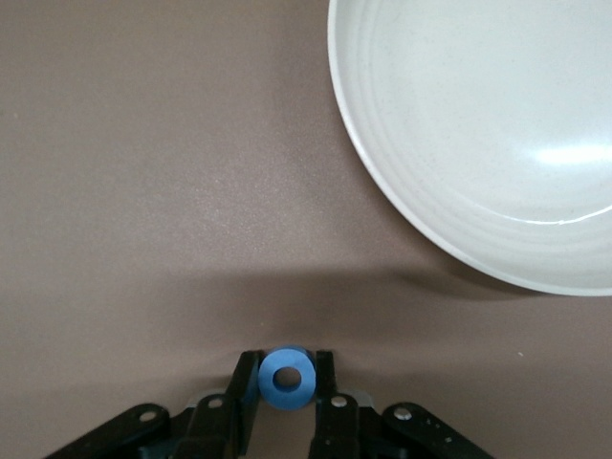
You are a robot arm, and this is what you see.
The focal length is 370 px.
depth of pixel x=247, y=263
Roughly 161 mm from the viewpoint.
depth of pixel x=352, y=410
Roughly 113 mm from the viewpoint.
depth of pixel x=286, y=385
Roughly 159 mm from the viewpoint.
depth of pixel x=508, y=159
Roughly 163 mm from the viewpoint.
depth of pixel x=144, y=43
Roughly 163 mm from the viewpoint.
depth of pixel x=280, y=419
Roughly 160 mm from the viewpoint.
